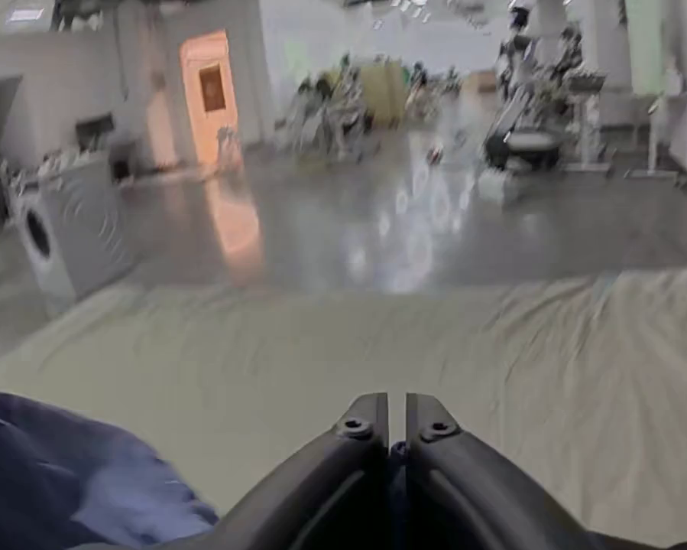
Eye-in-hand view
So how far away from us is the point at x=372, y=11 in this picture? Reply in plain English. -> From where the picture was taken, the point at x=372, y=11 is about 21 ft away.
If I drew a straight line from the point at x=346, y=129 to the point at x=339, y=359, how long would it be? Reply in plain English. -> Taking depth into account, the point at x=346, y=129 and the point at x=339, y=359 are 21 ft apart.
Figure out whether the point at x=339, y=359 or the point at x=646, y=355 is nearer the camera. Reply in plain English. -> In the depth comparison of the point at x=646, y=355 and the point at x=339, y=359, the closer one is the point at x=646, y=355.
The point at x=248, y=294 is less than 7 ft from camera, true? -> yes
